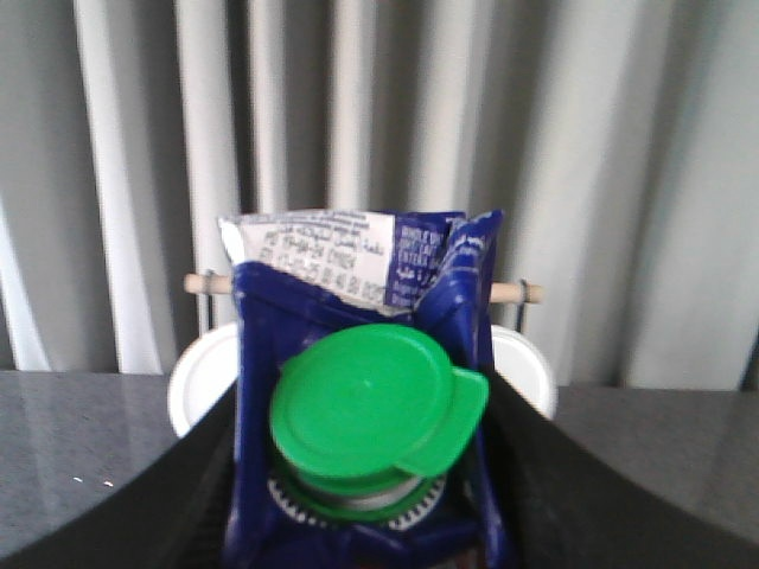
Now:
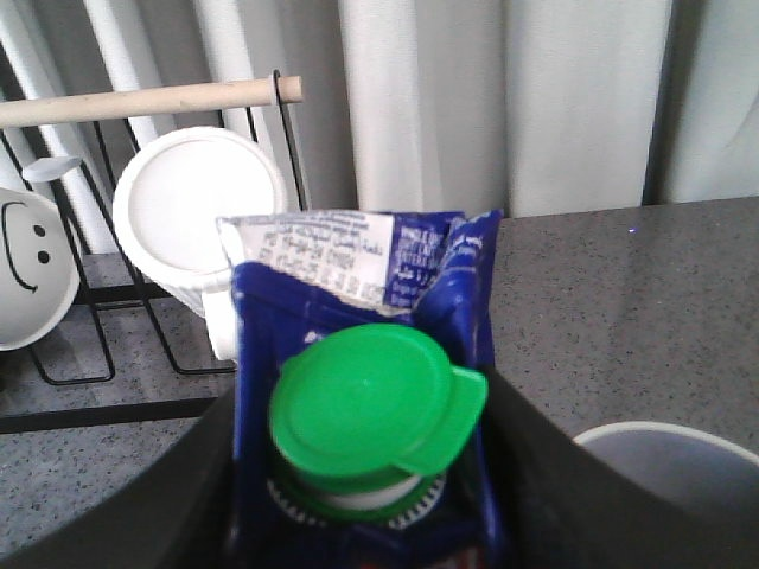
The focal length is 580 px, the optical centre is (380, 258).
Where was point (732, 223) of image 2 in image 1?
out of view
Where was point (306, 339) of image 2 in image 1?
moved
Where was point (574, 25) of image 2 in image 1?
[697, 243]
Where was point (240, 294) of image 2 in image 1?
on the gripper
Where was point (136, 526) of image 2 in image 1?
on the gripper
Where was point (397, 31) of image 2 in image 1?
[565, 234]
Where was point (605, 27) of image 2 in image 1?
[723, 249]
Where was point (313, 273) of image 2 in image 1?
moved
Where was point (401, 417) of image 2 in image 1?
moved
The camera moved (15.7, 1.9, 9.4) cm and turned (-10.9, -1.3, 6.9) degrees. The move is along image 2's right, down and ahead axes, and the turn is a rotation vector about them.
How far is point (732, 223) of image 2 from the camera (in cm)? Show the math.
Same point in image 1: out of view, so can't triangulate
Depth by eye ≈ 47.4 cm
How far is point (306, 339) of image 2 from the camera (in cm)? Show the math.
Same point in image 1: it moved, so can't triangulate
Depth by eye ≈ 10.2 cm
